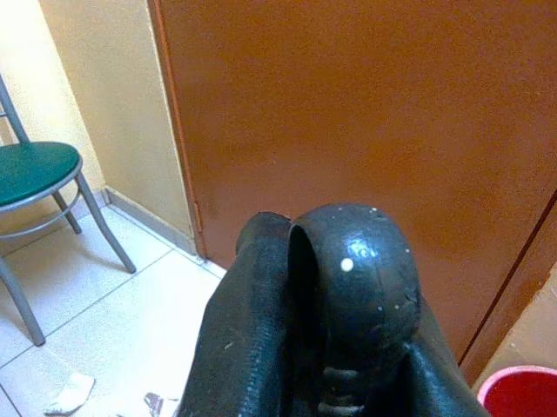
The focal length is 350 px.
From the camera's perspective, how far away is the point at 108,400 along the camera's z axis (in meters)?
0.792

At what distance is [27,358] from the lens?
873 millimetres

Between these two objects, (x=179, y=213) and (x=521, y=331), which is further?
(x=179, y=213)

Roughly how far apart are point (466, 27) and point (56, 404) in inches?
41.57

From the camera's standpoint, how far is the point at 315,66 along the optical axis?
56.7 cm

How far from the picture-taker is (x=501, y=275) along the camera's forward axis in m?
0.541

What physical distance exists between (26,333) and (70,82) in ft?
2.498

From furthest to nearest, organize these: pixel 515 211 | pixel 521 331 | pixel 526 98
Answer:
1. pixel 521 331
2. pixel 515 211
3. pixel 526 98

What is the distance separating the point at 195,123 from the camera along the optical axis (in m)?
0.840

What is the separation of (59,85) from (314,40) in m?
0.958

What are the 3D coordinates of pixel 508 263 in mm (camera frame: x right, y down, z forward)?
(346, 90, 525)

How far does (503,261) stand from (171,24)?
0.758 metres

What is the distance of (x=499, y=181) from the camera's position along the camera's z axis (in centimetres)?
47.7

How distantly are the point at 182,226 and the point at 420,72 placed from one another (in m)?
0.859

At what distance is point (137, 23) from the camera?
78.6 cm

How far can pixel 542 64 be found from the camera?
38.9 centimetres

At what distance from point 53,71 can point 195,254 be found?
0.728 metres

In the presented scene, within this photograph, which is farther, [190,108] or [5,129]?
[5,129]

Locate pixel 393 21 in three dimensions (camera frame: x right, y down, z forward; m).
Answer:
(0.152, -0.244, 0.462)

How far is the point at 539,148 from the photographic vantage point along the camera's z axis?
429 millimetres

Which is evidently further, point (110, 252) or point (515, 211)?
point (110, 252)

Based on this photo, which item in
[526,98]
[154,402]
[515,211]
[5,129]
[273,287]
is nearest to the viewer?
[273,287]

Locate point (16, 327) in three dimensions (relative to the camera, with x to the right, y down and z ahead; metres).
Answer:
(-0.711, 0.333, 0.940)
